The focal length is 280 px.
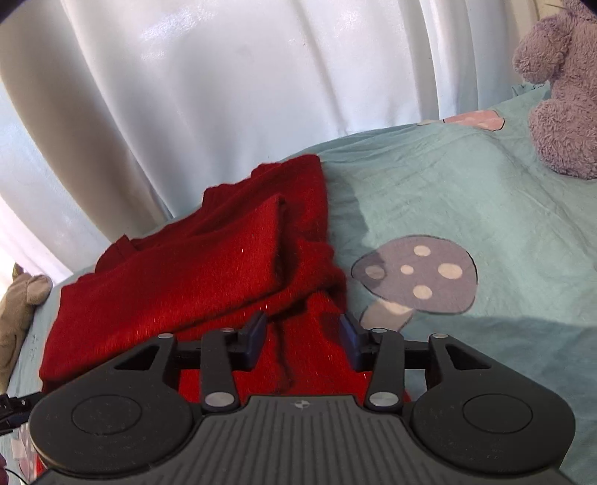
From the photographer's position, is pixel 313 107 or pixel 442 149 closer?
pixel 442 149

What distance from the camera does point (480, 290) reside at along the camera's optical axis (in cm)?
16.5

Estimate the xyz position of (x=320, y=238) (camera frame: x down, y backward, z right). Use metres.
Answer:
(-0.012, -0.221, 0.013)

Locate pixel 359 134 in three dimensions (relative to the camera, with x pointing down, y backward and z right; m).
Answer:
(-0.181, -0.392, 0.086)

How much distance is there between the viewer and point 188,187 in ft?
1.43

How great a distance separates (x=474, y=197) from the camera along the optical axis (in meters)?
0.21

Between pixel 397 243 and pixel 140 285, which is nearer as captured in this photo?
pixel 397 243

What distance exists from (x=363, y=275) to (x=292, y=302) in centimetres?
6.1

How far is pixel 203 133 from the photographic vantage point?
0.38 metres

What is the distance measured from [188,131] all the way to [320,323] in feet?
1.15

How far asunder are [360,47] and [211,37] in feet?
0.68

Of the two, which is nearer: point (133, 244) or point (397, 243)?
point (397, 243)

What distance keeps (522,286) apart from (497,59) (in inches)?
16.52

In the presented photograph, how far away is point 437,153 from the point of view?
0.27m

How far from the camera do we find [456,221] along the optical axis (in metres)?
0.21

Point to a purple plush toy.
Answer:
(560,105)

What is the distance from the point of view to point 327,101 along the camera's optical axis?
0.37 m

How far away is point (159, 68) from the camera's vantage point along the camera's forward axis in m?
0.28
